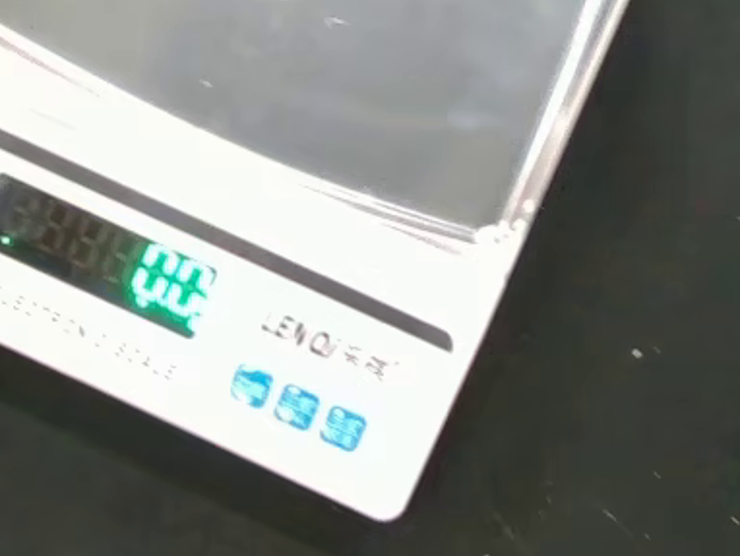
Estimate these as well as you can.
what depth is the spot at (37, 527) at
393 mm

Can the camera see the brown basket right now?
no

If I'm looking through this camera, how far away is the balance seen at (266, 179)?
364 mm

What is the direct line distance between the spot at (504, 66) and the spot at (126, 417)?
172 mm

